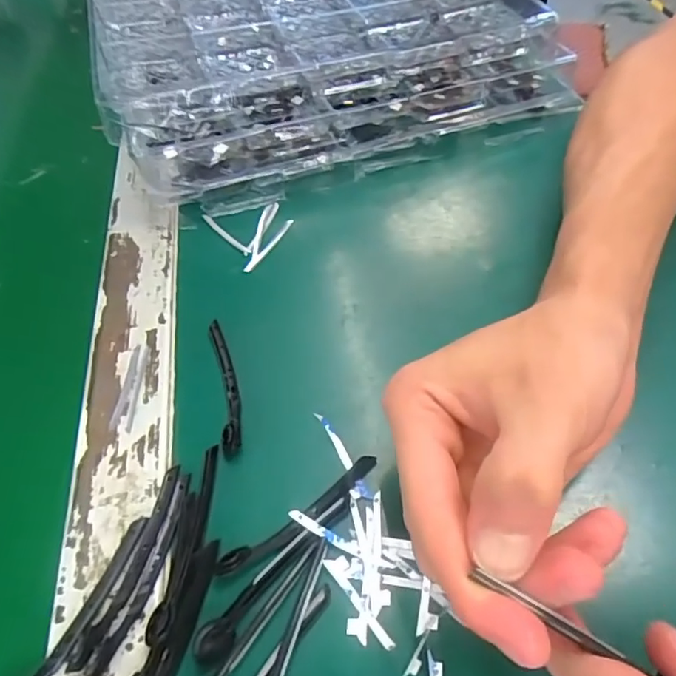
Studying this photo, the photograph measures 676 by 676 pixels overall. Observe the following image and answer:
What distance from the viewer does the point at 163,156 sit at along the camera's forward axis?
32.7 centimetres

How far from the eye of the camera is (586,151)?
26.8 cm

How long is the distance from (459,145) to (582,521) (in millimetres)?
270

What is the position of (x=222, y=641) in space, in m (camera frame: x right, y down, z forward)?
(-0.039, 0.104, 0.201)

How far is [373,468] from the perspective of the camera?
0.777ft

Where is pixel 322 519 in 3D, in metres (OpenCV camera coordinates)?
(-0.005, 0.070, 0.220)

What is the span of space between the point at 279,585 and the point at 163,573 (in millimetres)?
45

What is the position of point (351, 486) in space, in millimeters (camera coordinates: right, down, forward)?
(7, 60, 230)

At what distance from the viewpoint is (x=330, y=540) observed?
0.709 feet

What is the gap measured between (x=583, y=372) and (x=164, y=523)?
0.559 ft

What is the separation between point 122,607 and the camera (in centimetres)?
21.0

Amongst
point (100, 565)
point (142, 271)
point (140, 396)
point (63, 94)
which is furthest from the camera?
point (63, 94)

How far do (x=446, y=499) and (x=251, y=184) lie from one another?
0.793 ft

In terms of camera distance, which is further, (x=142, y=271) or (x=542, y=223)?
(x=542, y=223)

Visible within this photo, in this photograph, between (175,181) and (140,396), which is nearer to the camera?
(140,396)

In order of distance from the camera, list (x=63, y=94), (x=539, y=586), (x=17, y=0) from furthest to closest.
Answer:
(x=63, y=94), (x=17, y=0), (x=539, y=586)

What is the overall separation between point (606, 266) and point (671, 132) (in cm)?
11.8

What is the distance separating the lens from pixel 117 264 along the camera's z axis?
314 millimetres

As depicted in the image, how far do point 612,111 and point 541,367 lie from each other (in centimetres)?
19.0

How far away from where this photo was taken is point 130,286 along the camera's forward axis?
0.990 feet

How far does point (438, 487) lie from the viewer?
16.8 centimetres

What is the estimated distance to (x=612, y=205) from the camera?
0.232 m
